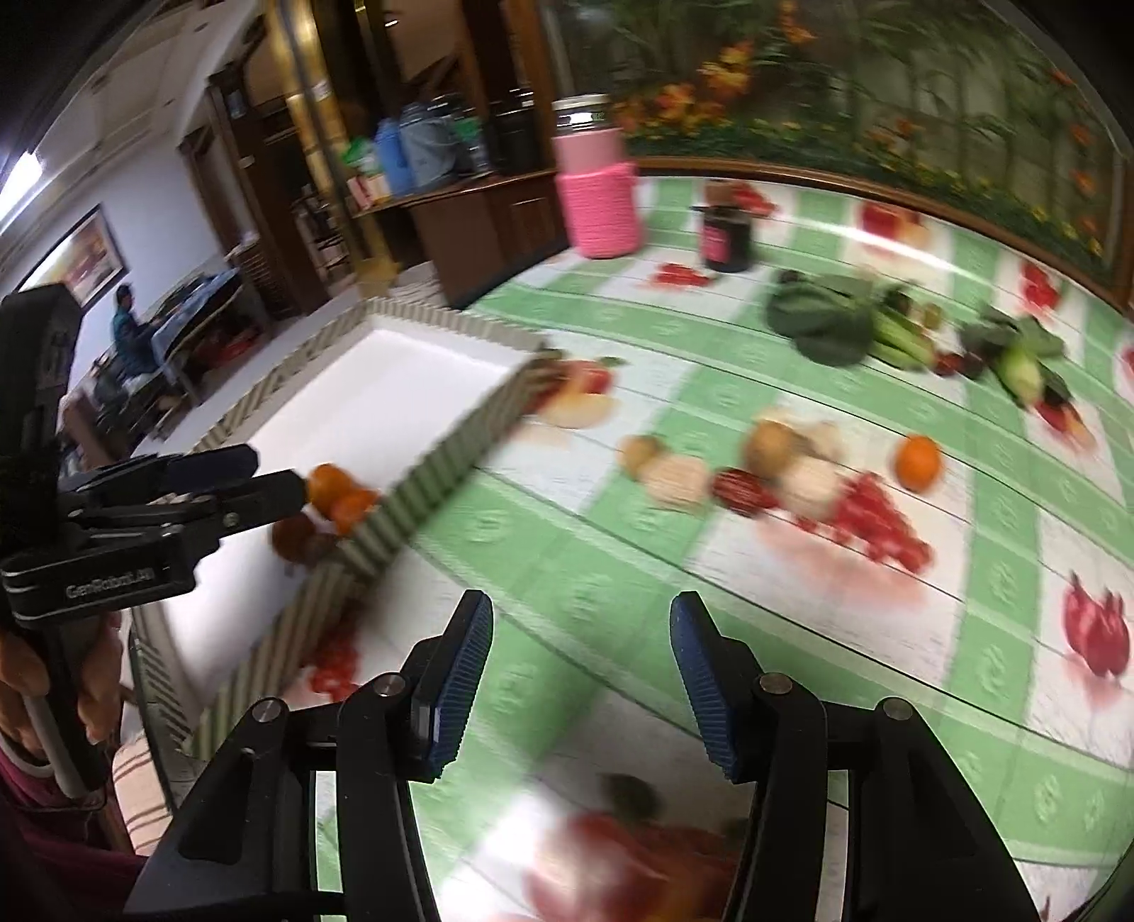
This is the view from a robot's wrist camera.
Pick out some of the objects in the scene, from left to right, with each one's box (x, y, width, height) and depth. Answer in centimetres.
- striped cardboard box: [132, 299, 416, 461], 19.7 cm
- orange fruit: [329, 488, 51, 47], 20.7 cm
- blue plastic container: [375, 118, 41, 78], 125.2 cm
- wooden cabinet: [400, 170, 166, 133], 131.7 cm
- pink bottle: [553, 94, 89, 164], 35.6 cm
- brown potato: [617, 435, 49, 45], 21.3 cm
- black jar: [700, 206, 53, 66], 34.6 cm
- brown potato: [742, 421, 59, 58], 17.9 cm
- orange fruit: [893, 435, 50, 59], 17.2 cm

